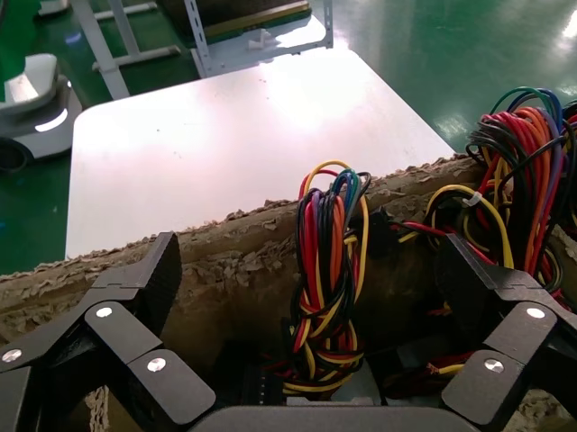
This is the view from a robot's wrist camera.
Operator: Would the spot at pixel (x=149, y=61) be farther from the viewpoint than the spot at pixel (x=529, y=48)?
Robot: Yep
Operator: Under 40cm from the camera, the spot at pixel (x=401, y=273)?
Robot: Yep
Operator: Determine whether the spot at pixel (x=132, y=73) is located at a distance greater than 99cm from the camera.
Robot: Yep
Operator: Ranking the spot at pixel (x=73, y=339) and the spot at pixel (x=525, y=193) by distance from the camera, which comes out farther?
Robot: The spot at pixel (x=525, y=193)
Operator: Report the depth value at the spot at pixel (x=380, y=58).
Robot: 203cm
